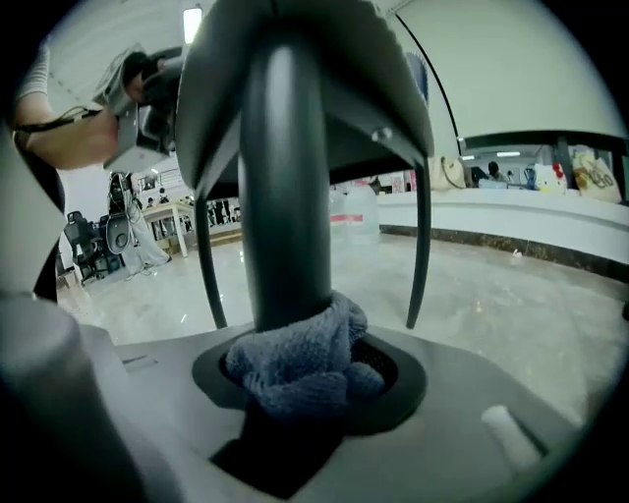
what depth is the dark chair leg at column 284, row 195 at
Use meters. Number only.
0.074
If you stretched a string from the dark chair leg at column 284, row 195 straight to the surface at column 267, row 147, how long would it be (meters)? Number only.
0.030
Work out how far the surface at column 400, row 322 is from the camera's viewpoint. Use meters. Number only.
0.345
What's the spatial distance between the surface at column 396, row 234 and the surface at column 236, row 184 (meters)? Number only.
1.441
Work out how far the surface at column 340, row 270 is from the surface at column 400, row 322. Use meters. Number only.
0.424
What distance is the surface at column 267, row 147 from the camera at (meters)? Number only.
0.070
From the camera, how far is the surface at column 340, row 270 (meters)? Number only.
0.749
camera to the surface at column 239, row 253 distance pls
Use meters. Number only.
1.409
